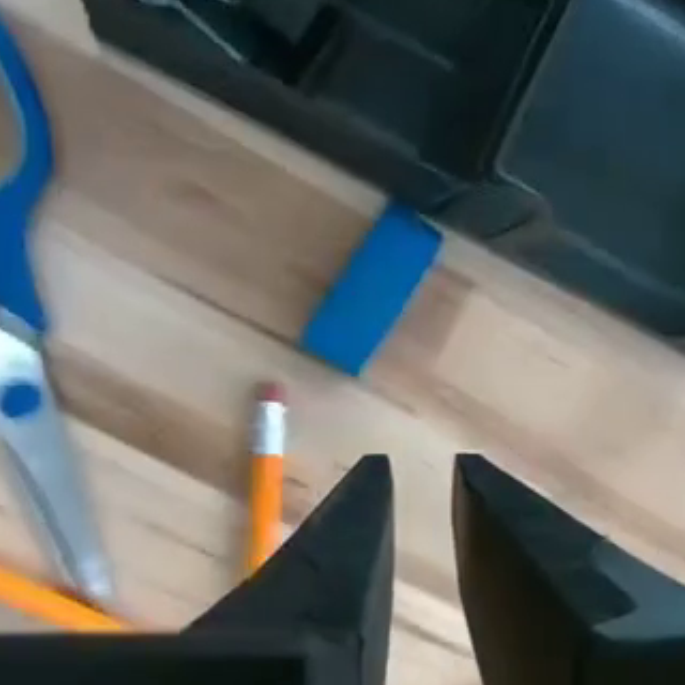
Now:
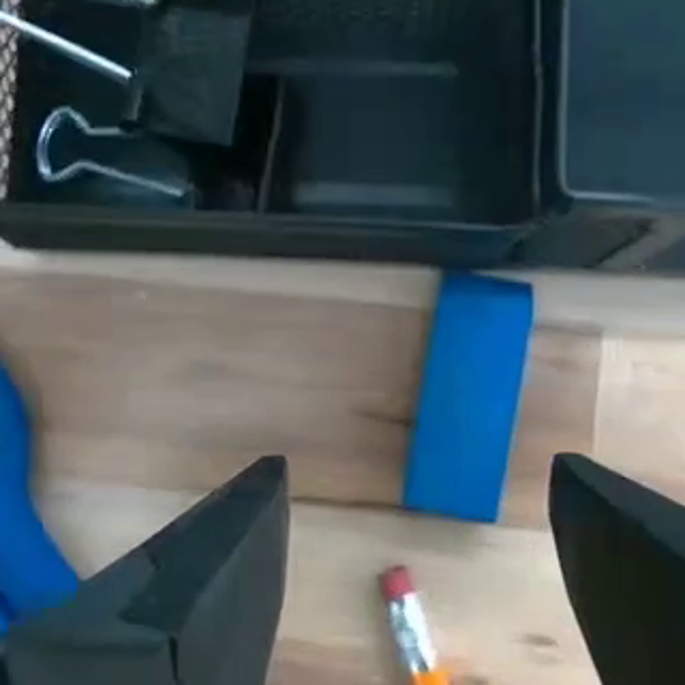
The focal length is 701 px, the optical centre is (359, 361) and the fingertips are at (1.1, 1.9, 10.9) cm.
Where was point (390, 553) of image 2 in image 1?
[273, 372]
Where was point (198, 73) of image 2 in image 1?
out of view
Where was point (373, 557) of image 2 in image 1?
[258, 370]
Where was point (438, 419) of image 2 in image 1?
[347, 299]
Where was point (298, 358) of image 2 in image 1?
[267, 214]
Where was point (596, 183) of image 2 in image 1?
[518, 174]
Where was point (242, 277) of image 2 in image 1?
[252, 139]
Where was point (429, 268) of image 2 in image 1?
[383, 193]
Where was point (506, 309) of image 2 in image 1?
[419, 244]
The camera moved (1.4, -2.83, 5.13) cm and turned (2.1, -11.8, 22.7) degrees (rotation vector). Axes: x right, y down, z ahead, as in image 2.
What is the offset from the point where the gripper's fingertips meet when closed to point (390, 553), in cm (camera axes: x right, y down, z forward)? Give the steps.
In image 1: (273, 372)
Lens distortion: small
Corrected for the turn = (273, 372) rotated by (-2.1, 11.8, -22.7) degrees = (430, 401)
Disparity in y = 401 - 553 = -152 px
Pixels from centre = 401 - 361 = 40 px
Depth = (focal length * move down - pixels from centre * move ahead) / disparity = (701 * (-2.83) - 40 * 5.13) / (-152) = (-1983.83 - 205.2) / (-152) = -2189.03 / (-152) = 14.4 cm
Right of the camera = (x - centre x) * depth / focal length = (390 - 359) * 14.4 / 701 = 0.6 cm
Down from the camera = (y - centre y) * depth / focal length = (553 - 361) * 14.4 / 701 = 3.9 cm
Offset = (right, down, depth) - fingertips = (0.6, 3.9, 14.4) - (1.1, 1.9, 10.9) = (-0.5, 2.0, 3.5) cm
Between the fingers? no
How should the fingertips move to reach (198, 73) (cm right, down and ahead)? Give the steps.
In image 1: out of view, so can't triangulate
Estimated depth ≈ 12.6 cm
Right of the camera = (x - centre x) * depth / focal length = (198 - 359) * 12.6 / 701 = -2.9 cm
Down from the camera = (y - centre y) * depth / focal length = (73 - 361) * 12.6 / 701 = -5.2 cm
Offset = (right, down, depth) - fingertips = (-2.9, -5.2, 12.6) - (1.1, 1.9, 10.9) = (-4.0, -7.1, 1.7) cm
Between the fingers? no
